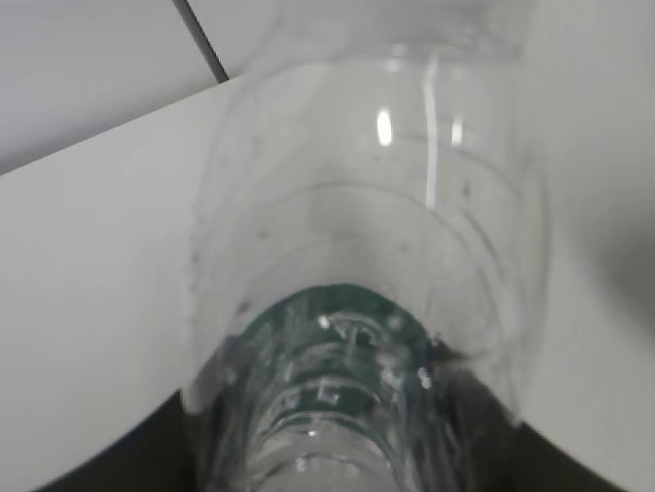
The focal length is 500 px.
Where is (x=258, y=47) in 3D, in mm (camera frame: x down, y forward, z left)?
(-126, 352, 48)

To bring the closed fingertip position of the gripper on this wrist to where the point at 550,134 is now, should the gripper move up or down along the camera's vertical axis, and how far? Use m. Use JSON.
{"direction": "up", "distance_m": 0.085}

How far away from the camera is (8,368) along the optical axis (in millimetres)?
293

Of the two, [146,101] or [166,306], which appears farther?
[146,101]

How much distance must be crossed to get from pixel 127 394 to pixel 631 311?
0.25m

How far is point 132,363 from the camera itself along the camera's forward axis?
0.906 ft

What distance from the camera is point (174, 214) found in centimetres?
32.2

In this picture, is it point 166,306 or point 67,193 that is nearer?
point 166,306

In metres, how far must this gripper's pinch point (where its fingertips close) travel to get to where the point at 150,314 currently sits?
0.20

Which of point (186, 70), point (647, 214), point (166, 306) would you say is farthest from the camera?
point (186, 70)

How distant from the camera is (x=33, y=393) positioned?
0.921ft

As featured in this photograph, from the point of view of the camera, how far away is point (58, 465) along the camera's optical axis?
256 millimetres

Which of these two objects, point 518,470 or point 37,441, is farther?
point 37,441

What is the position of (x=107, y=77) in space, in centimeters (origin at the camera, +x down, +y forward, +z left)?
(-10.0, 33.4, 14.4)

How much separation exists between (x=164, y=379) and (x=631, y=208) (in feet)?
0.84

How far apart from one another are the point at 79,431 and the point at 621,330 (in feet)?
0.89

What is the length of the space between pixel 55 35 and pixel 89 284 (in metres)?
0.15

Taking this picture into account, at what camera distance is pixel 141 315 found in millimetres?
291

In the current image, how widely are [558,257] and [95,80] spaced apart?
0.30 meters

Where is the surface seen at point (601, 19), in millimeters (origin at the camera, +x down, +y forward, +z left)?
(-133, 322, -174)

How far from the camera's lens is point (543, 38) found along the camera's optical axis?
326 millimetres

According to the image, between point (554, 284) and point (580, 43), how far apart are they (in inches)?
6.53

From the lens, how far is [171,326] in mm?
282

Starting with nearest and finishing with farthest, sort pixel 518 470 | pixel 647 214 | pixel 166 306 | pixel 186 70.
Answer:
pixel 518 470 < pixel 647 214 < pixel 166 306 < pixel 186 70

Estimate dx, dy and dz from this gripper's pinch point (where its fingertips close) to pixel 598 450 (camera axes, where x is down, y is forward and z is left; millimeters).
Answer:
(58, 87, -108)

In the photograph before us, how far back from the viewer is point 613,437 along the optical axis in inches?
8.20

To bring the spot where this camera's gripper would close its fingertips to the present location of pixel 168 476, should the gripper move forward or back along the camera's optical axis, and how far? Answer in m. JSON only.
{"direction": "back", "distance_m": 0.054}
